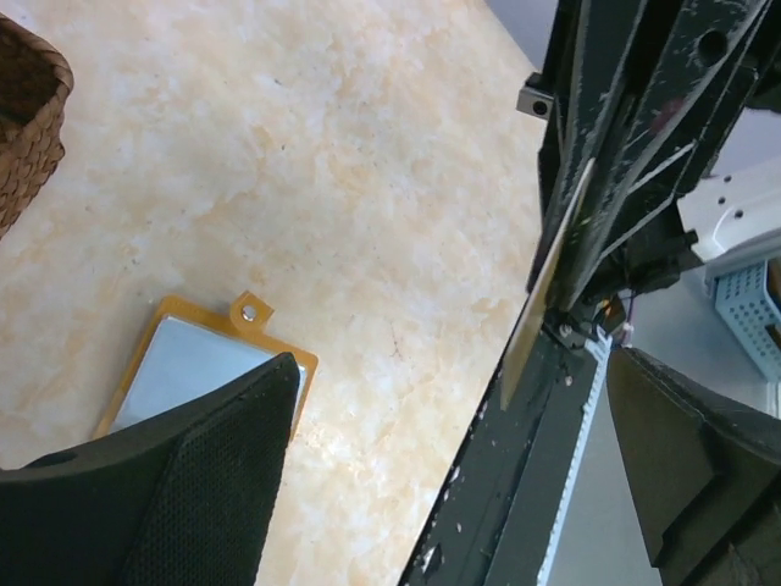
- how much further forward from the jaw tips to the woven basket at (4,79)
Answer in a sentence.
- Only counting the approach direction, the woven basket at (4,79) is forward of the fingertip plane by 17.3 cm.
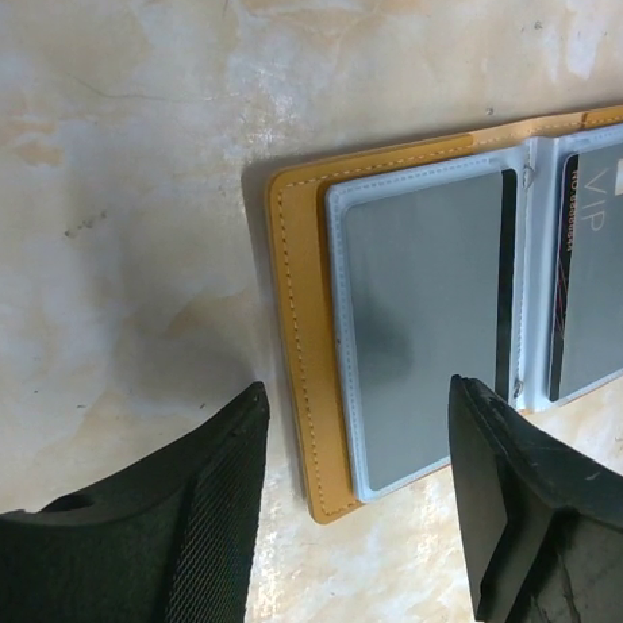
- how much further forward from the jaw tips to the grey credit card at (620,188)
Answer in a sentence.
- Only counting the approach direction, the grey credit card at (620,188) is forward of the fingertip plane by 6.5 cm.
